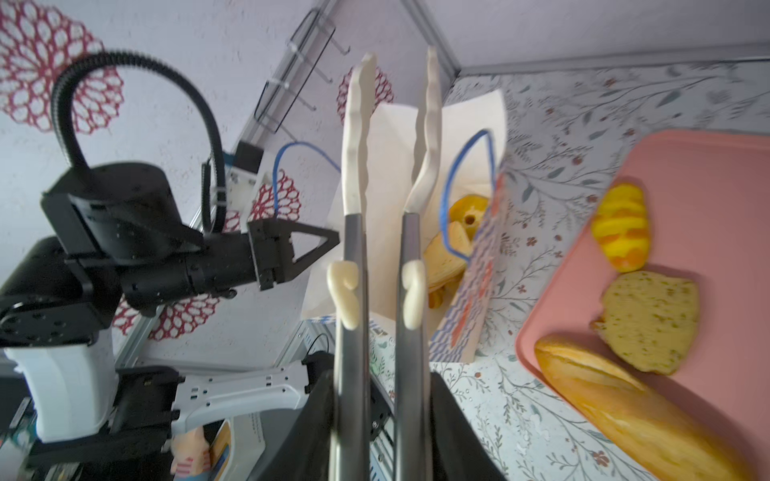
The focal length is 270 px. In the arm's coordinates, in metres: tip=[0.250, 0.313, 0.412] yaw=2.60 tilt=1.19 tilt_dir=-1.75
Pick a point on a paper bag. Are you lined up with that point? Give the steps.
Paper bag: pixel (455, 323)
Spot straight below the gripper: (581, 411)
Offset right in the picture ≈ -0.066 m
Offset up in the picture ≈ 0.077 m
Picture right, in the arm's axes = (cos(yaw), sin(yaw)) = (cos(2.60), sin(2.60)) = (-0.857, 0.516)
Picture up, in the arm's axes = (-sin(yaw), cos(yaw)) = (-0.516, -0.857)
Move = offset right × picture right + offset up × picture up = -0.066 × (-0.857, 0.516) + 0.077 × (-0.516, -0.857) = (0.017, -0.100) m
New position = tip + move = (0.250, 0.313) + (0.017, -0.100) = (0.267, 0.213) m
Distance to move = √(0.017² + (-0.100)²) = 0.101 m
Lined up (within 0.02 m)? 0.101 ≥ 0.02, so no
